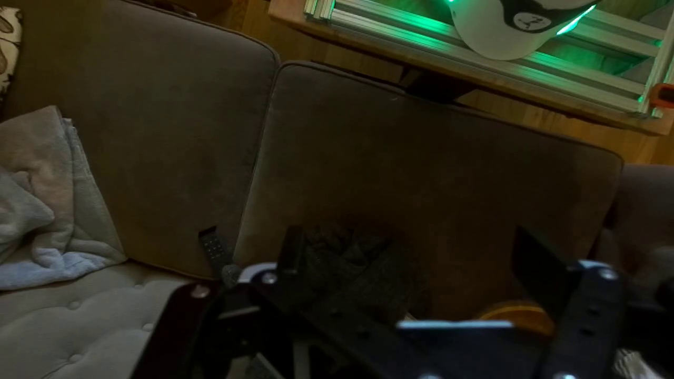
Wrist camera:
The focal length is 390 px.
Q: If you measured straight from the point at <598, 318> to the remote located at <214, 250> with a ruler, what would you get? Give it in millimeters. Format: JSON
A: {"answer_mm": 898}
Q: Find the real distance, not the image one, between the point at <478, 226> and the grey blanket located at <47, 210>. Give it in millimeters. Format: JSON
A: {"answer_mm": 932}
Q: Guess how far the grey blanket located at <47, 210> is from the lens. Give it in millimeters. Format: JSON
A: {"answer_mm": 829}
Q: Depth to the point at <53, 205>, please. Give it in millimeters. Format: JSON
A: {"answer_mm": 849}
